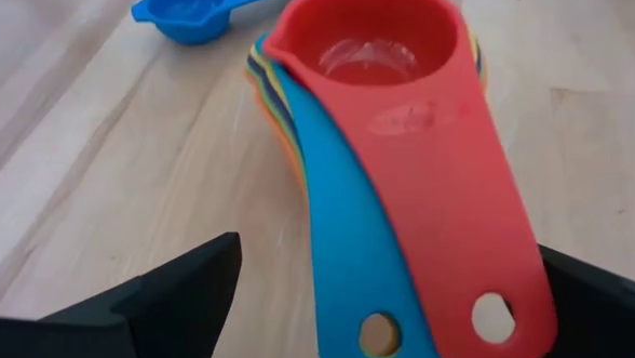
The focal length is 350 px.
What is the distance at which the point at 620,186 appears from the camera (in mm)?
145

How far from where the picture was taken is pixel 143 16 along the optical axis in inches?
8.35

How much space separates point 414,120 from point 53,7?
1.003ft

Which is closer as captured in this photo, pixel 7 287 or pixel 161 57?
pixel 7 287

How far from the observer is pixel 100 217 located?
163 millimetres

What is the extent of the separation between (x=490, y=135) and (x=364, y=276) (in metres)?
0.047

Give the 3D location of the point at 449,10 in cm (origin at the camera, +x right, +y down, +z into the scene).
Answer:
(4.3, -5.5, 11.3)

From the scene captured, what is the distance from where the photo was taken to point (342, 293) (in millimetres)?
76

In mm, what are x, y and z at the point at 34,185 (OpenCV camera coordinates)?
(-141, 3, 178)

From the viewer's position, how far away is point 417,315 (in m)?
0.074

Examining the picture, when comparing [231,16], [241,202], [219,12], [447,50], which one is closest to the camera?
[447,50]

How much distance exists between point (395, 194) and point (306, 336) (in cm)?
7.4

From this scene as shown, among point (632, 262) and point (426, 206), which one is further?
point (632, 262)

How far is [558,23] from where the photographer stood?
0.205 metres

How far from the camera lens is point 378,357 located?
0.074 m

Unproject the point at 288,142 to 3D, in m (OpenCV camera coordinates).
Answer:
(-0.009, -0.011, 0.109)

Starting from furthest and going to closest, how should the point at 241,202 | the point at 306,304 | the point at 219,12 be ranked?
the point at 219,12
the point at 241,202
the point at 306,304

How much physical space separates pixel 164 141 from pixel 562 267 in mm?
178

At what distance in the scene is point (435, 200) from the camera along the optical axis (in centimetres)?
8.0

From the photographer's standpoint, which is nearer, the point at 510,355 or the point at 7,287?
the point at 510,355

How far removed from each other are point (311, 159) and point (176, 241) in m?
0.092

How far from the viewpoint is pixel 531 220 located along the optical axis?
0.142m

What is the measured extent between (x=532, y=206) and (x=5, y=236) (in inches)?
9.26
